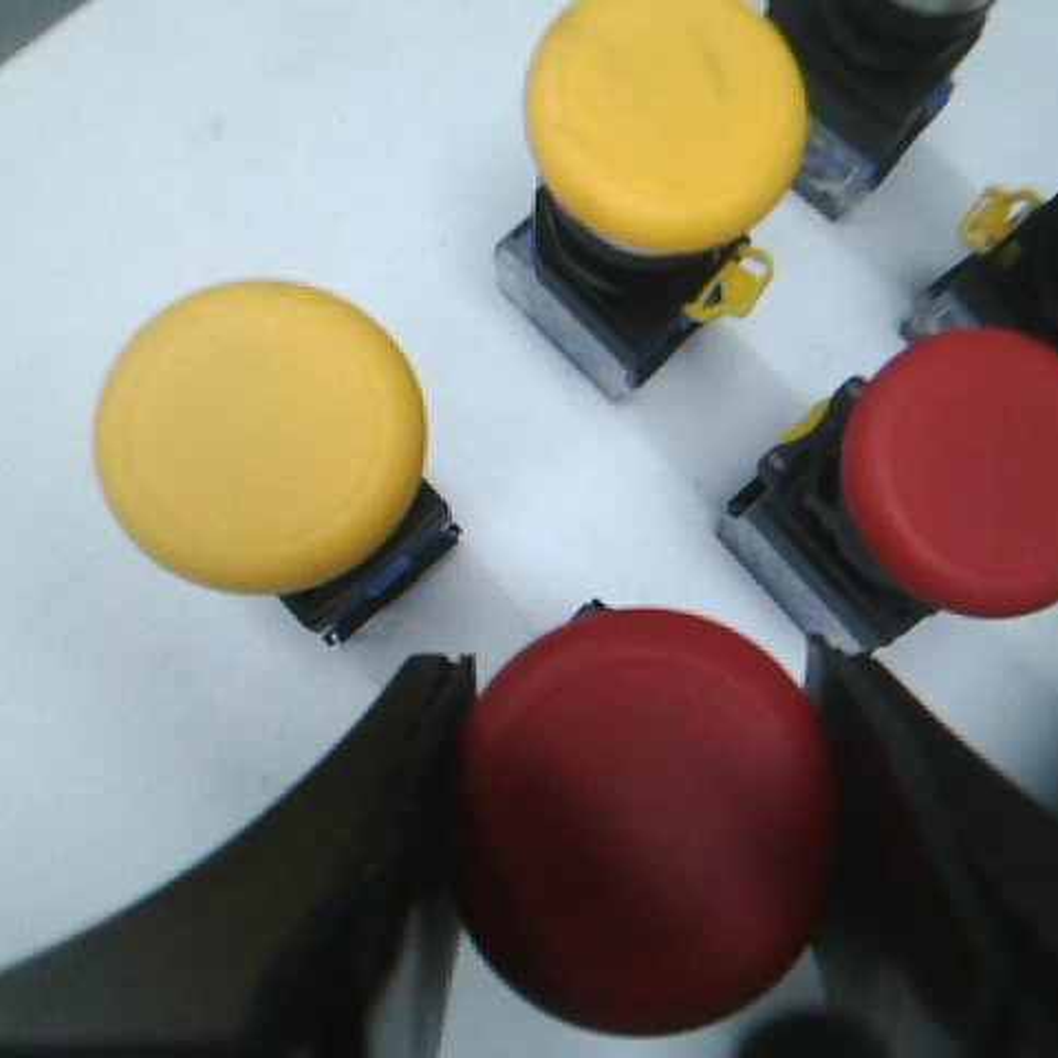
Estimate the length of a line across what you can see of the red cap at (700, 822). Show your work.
True size ≈ 3.6 cm
Opposite edges: (457, 822), (832, 822)
Apparent size = 832 - 457 = 375 px
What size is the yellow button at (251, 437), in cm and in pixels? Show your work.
True size ≈ 3.8 cm
Opposite edges: (95, 437), (424, 437)
Apparent size = 424 - 95 = 329 px
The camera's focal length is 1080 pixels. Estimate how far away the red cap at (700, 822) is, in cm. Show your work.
Depth = focal length · true size / apparent size = 1080 · 3.6 / 375 = 10.4 cm
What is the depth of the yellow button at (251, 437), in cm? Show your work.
Depth = focal length · true size / apparent size = 1080 · 3.8 / 329 = 12.5 cm
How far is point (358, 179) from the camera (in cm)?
21.6
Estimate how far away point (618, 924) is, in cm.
9.9
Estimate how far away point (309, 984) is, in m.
0.064
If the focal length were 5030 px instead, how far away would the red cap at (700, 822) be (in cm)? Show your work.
Depth = focal length · true size / apparent size = 5030 · 3.6 / 375 = 48.3 cm
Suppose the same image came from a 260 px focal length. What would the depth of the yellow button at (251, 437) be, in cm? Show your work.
Depth = focal length · true size / apparent size = 260 · 3.8 / 329 = 3.0 cm
